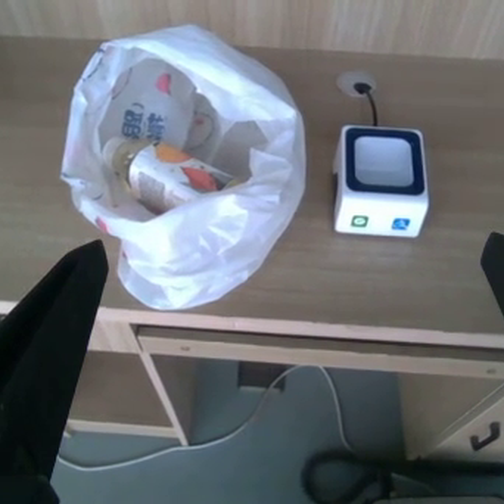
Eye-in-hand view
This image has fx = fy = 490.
**Question:** For a two-finger grasp, how wide is the bag at 174,89?
a) 390 mm
b) 254 mm
c) 165 mm
d) 599 mm
**Answer:** b) 254 mm

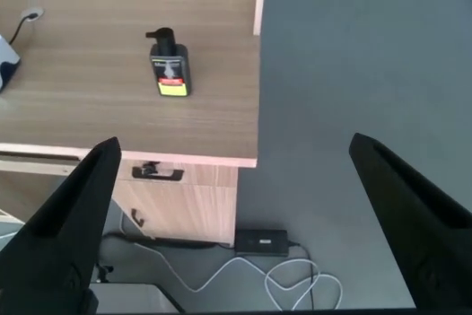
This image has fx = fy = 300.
**Question:** For a two-finger grasp, how wide is the bottle at 169,53?
a) 32 mm
b) 7 mm
c) 65 mm
d) 15 mm
**Answer:** c) 65 mm

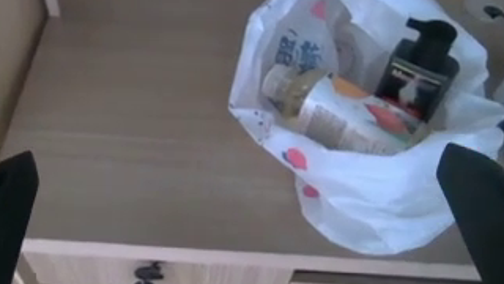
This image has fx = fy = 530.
**Question:** For a two-finger grasp, how wide is the dark bottle at 424,68?
a) 128 mm
b) 60 mm
**Answer:** b) 60 mm

